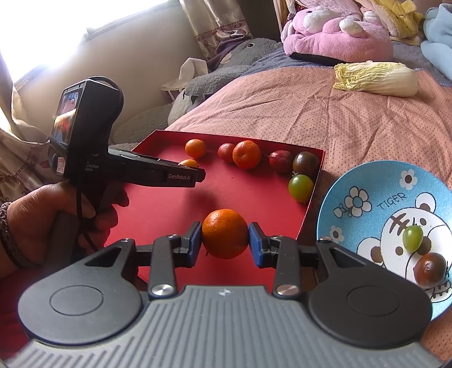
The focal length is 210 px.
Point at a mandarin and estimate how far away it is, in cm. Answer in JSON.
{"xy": [225, 233], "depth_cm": 12.5}
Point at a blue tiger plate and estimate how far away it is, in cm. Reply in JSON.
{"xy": [367, 181], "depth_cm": 22.1}
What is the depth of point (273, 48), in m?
1.15
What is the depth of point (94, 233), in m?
0.17
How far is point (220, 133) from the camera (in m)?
0.40
